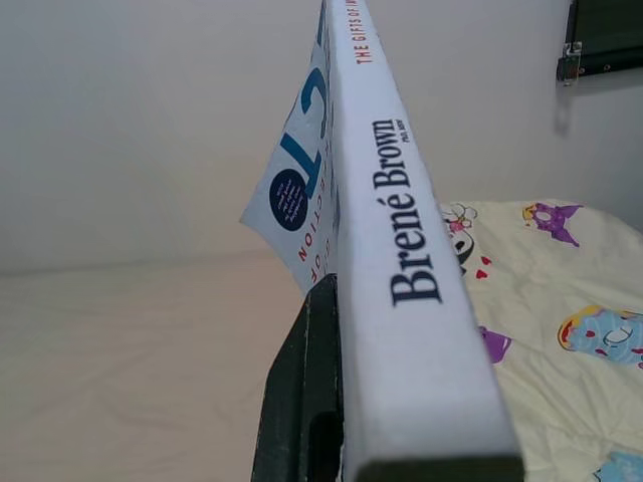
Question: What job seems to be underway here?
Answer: Holding or moving a book

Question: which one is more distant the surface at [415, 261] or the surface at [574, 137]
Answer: The surface at [574, 137] is further away.

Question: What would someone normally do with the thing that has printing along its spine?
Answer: It is normally used for reading.

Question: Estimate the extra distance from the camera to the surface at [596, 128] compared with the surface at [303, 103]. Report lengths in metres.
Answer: Around 0.71 metres deeper.

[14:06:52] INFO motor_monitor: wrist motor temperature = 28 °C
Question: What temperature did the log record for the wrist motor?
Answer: The log recorded a wrist motor temperature of 28 °C.

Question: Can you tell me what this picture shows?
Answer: A white book with its spine facing the camera is held up by a dark gripper, with a pale surface, a plain wall and cream fabric printed with cartoon figures behind it.

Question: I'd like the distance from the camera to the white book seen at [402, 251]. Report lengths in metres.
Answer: Depth: 0.07 metres.

